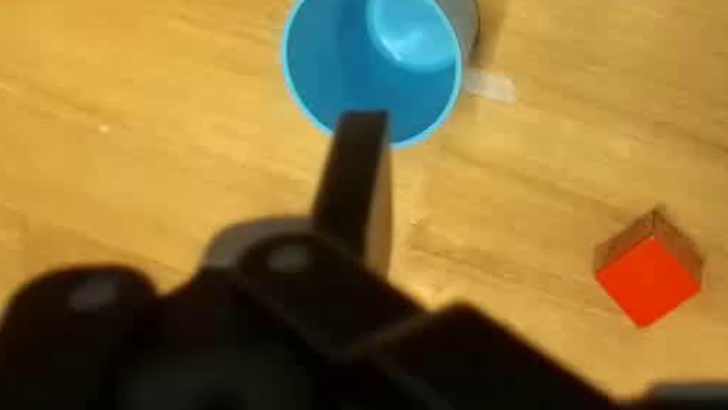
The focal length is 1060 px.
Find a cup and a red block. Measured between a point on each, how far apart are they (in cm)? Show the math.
Cup: pixel (362, 48), depth: about 50.3 cm
Red block: pixel (649, 278), depth: about 49.6 cm
Difference across the image: about 17.3 cm
Depth difference = 50.3 - 49.6 = 0.7 cm
Total distance = sqrt(difference across the image^2 + depth difference^2) = sqrt(17.3^2 + 0.7^2) = 17.3 cm
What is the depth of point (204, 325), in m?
0.110
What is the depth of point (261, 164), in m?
0.556
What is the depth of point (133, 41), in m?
0.554
